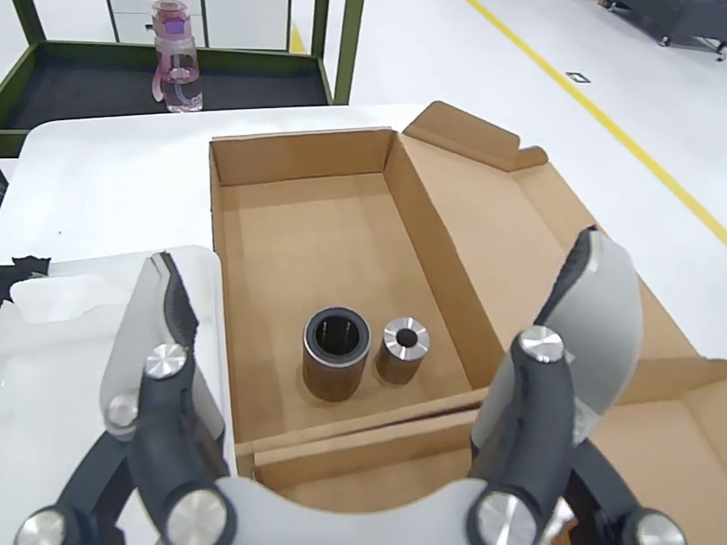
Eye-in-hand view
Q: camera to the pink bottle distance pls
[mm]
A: 801 mm
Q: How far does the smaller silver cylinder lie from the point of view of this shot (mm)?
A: 336 mm
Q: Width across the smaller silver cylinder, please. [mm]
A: 37 mm
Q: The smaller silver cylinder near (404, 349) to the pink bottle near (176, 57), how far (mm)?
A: 766 mm
